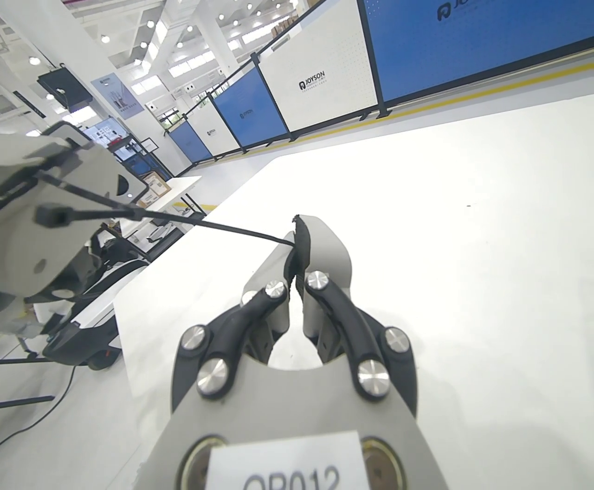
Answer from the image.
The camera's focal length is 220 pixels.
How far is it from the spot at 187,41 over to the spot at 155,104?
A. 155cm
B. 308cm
A
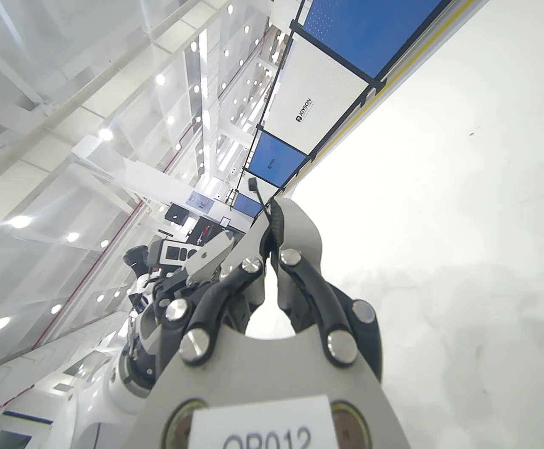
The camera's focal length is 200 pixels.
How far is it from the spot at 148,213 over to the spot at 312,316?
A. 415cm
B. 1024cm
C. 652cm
C
